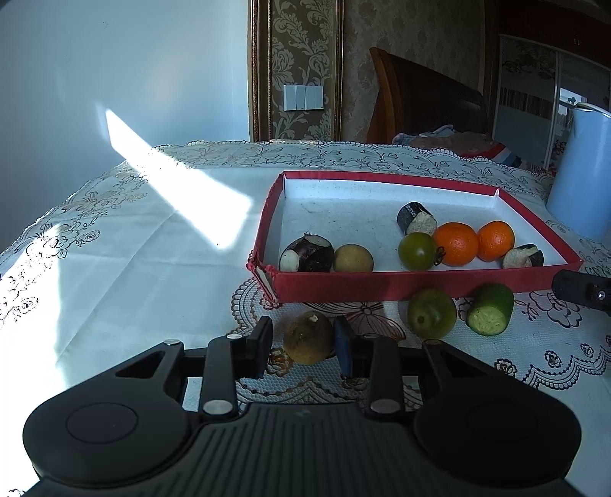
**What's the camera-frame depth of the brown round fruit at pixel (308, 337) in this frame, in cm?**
13.7 centimetres

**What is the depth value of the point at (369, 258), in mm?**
206 millimetres

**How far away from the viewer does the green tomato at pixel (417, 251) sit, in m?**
0.212 metres

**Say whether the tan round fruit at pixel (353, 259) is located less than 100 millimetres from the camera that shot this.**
No

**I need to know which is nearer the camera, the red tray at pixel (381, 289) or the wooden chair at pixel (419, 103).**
The red tray

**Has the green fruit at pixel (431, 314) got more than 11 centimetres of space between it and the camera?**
Yes

